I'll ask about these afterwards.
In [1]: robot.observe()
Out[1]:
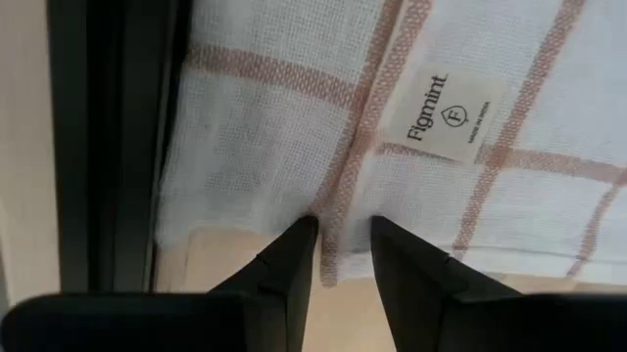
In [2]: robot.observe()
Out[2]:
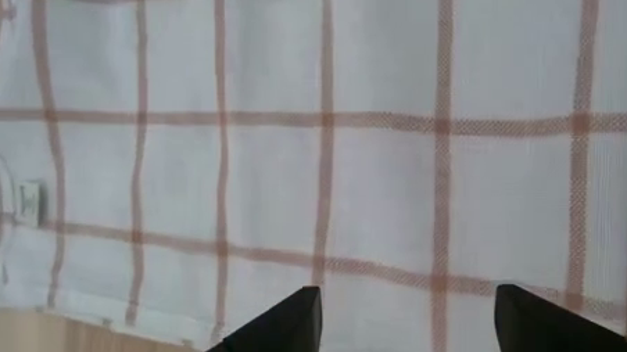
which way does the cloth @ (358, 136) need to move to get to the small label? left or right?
Left
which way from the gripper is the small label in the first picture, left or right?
Right
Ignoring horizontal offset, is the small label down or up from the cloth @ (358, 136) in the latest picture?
Down
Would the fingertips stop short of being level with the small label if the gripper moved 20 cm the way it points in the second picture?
No
